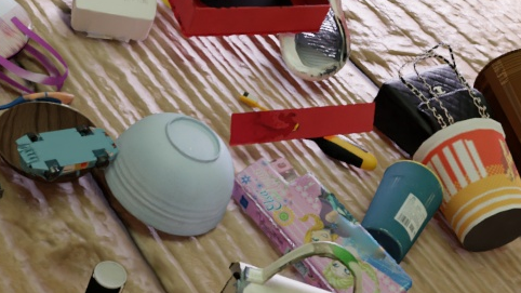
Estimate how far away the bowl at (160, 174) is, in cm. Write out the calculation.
Opposite edges: (103, 174), (234, 174)
Actual span across the line of sight: about 14.4 cm
Span in pixels = 234 - 103 = 131 px
Focal length: about 990 px
Depth = focal length * actual span / span in pixels = 990 * 14.4 / 131 = 108.8 cm
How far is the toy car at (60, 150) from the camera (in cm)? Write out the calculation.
Opposite edges: (18, 162), (117, 149)
Actual span across the line of sight: about 10.5 cm
Span in pixels = sqrt((117 - 18)^2 + (162 - 149)^2) = 100 px
Depth = focal length * actual span / span in pixels = 990 * 10.5 / 100 = 104.0 cm
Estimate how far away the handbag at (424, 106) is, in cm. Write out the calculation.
Opposite edges: (379, 132), (464, 78)
Actual span across the line of sight: about 13.6 cm
Span in pixels = sqrt((464 - 379)^2 + (132 - 78)^2) = 101 px
Depth = focal length * actual span / span in pixels = 990 * 13.6 / 101 = 133.3 cm
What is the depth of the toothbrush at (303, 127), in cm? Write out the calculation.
Opposite edges: (231, 115), (372, 127)
Actual span across the line of sight: about 18.0 cm
Span in pixels = sqrt((372 - 231)^2 + (127 - 115)^2) = 142 px
Depth = focal length * actual span / span in pixels = 990 * 18.0 / 142 = 125.5 cm
